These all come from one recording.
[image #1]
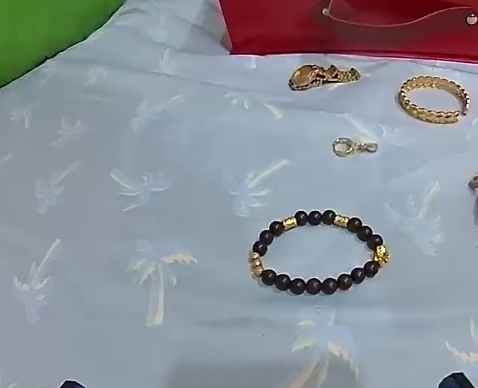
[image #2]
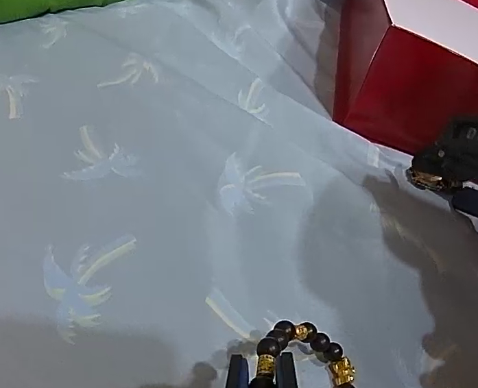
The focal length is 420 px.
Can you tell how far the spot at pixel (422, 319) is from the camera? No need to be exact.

The camera is 19 centimetres from the spot at pixel (422, 319).

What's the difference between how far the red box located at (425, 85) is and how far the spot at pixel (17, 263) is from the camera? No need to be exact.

Estimated 10 centimetres.

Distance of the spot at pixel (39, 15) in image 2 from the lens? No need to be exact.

Close to 34 centimetres.

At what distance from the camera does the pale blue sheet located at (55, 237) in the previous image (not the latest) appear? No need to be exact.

I'd say 27 centimetres.

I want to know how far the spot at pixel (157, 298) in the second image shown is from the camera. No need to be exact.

About 17 centimetres from the camera.

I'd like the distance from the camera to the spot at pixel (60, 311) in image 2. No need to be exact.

15 centimetres from the camera.

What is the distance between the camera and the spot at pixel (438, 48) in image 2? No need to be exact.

It's roughly 24 centimetres from the lens.

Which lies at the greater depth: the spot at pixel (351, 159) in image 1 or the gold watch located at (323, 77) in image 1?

I'd go with the gold watch located at (323, 77) in image 1.

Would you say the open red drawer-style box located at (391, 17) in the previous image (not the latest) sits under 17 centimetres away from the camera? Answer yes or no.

No

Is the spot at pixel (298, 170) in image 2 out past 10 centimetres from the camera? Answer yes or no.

Yes

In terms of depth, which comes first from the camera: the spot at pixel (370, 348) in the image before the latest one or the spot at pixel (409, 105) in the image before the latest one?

The spot at pixel (370, 348) in the image before the latest one is closest.

